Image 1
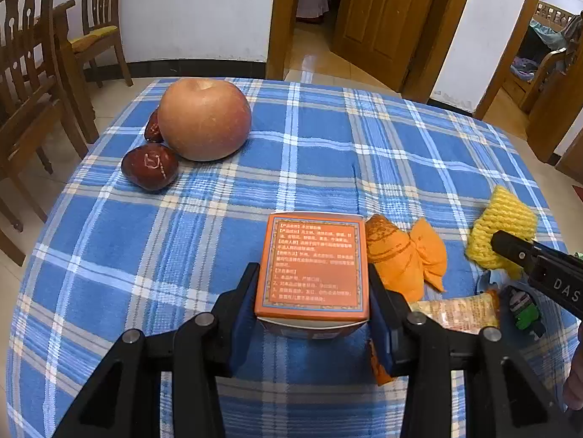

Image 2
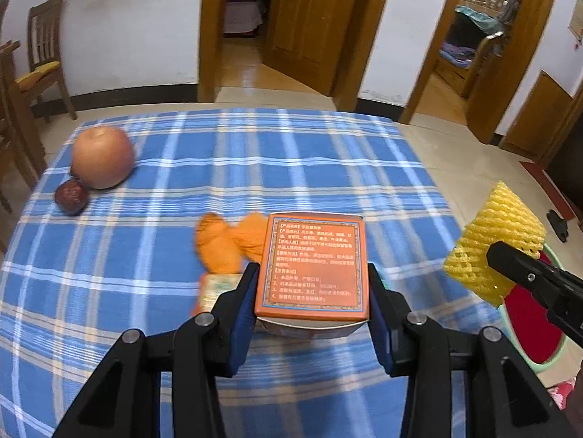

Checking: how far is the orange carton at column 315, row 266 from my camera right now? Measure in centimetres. 10.2 centimetres.
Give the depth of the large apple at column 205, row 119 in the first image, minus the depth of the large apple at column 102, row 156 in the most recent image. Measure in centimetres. -2.7 centimetres.
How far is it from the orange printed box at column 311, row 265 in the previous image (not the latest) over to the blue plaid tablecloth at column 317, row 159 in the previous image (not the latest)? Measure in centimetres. 13.4 centimetres.
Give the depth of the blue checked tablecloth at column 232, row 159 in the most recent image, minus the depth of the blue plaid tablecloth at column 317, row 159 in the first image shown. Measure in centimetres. 6.6 centimetres.
